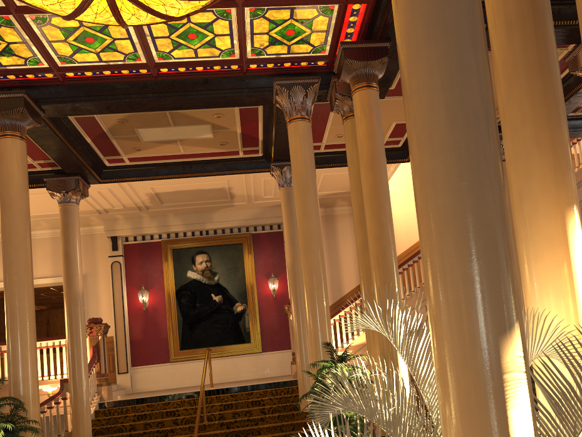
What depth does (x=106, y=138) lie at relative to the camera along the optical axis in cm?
1026

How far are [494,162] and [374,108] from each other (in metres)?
5.42

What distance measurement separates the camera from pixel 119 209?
1471 centimetres

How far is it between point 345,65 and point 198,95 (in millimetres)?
2287

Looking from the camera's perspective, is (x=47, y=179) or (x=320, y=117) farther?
(x=47, y=179)

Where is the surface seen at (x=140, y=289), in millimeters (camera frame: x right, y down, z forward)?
(-4165, 1992, 15418)

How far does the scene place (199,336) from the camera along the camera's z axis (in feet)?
49.6

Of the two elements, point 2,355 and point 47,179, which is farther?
point 2,355

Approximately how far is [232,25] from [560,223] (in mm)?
5549

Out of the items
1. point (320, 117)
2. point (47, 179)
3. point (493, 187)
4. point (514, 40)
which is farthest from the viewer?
point (47, 179)

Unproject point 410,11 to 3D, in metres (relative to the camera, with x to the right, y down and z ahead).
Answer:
(0.46, -0.79, 2.24)

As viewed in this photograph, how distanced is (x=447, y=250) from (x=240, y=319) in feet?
45.1

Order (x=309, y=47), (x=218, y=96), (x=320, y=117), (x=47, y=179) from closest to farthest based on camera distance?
(x=309, y=47)
(x=218, y=96)
(x=320, y=117)
(x=47, y=179)

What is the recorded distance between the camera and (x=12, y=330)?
7178mm

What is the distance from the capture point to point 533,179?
295 centimetres

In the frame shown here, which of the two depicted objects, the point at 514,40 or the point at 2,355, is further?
the point at 2,355

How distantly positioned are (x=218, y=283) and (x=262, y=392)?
517cm

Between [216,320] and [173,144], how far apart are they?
618cm

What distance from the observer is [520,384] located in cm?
182

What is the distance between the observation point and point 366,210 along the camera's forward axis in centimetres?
709

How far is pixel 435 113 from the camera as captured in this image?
2092 mm

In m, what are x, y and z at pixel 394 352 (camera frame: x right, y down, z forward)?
(1.30, 1.64, 6.51)

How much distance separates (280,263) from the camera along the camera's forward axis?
1580 cm
